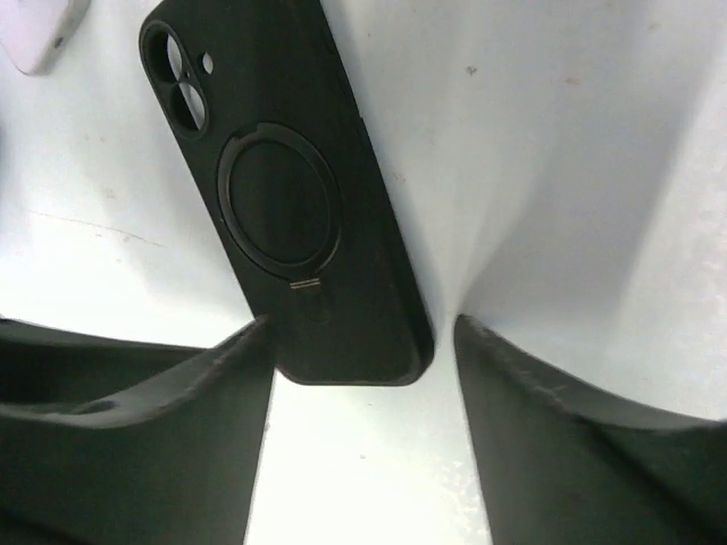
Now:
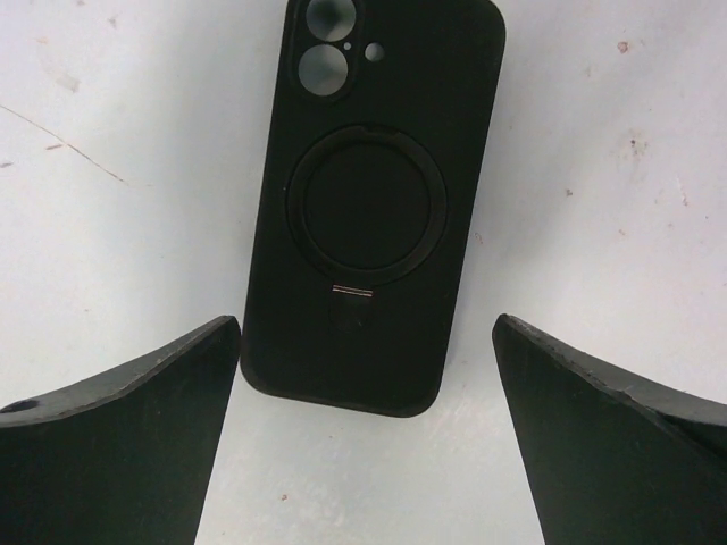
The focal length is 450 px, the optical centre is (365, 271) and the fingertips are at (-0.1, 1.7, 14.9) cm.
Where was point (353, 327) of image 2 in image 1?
[324, 315]
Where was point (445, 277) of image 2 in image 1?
[368, 239]
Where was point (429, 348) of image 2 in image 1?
[391, 315]
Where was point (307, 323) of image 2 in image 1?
[291, 321]
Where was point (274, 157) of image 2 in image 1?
[204, 198]
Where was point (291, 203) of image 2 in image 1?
[232, 229]
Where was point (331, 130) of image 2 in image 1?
[219, 154]
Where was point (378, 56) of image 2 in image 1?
[211, 65]
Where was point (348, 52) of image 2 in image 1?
[191, 80]
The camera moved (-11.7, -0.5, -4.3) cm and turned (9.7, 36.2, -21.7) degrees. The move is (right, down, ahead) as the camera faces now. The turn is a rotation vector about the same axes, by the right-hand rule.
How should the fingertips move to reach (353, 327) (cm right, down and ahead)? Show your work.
Same point in image 1: (324, 315)
Lens distortion: small
With the camera's turn undone = (324, 315) rotated by (-9.7, -36.2, 21.7) degrees = (-72, 329)
Parallax in x = -72 − 353 = -425 px
Pixels from centre = -72 − 365 = -437 px
Depth = (focal length × move right − pixels from centre × move ahead) / parallax = (450 × (-11.7) − (-437) × (-4.3)) / (-425) = (-5265 − 1879.1) / (-425) = -7144.1 / (-425) = 16.8 cm
Right of the camera = (x − centre x) × depth / focal length = (353 − 365) × 16.8 / 450 = -0.4 cm
Down from the camera = (y − centre y) × depth / focal length = (327 − 271) × 16.8 / 450 = 2.1 cm
From the fingertips = (right, down, depth) − fingertips = (-0.4, 2.1, 16.8) − (-0.1, 1.7, 14.9) = (-0.3, 0.4, 1.9) cm
Between the fingers? maybe
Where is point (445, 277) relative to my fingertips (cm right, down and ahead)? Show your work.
Same point in image 1: (368, 239)
Lens distortion: small
With the camera's turn undone = (368, 239) rotated by (-9.7, -36.2, 21.7) degrees = (47, 258)
Parallax in x = 47 − 445 = -398 px
Pixels from centre = 47 − 365 = -318 px
Depth = (focal length × move right − pixels from centre × move ahead) / parallax = (450 × (-11.7) − (-318) × (-4.3)) / (-398) = (-5265 − 1367.4) / (-398) = -6632.4 / (-398) = 16.7 cm
Right of the camera = (x − centre x) × depth / focal length = (445 − 365) × 16.7 / 450 = 3.0 cm
Down from the camera = (y − centre y) × depth / focal length = (277 − 271) × 16.7 / 450 = 0.2 cm
From the fingertips = (right, down, depth) − fingertips = (3.0, 0.2, 16.7) − (-0.1, 1.7, 14.9) = (3.1, -1.5, 1.8) cm
Between the fingers? no
